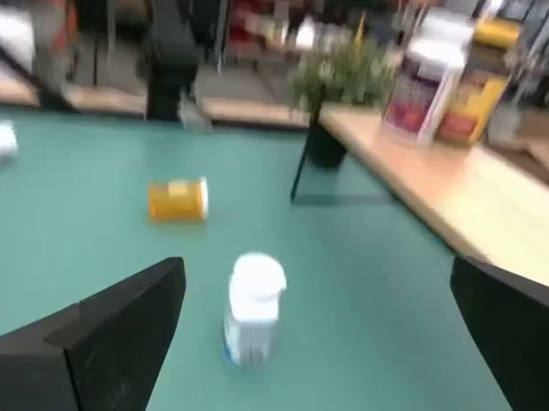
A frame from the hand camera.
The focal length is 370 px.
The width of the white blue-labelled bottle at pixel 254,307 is 4 cm.
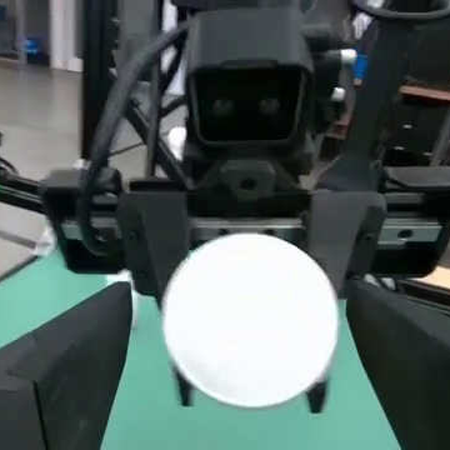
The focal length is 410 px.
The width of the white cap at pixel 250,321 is 4 cm.
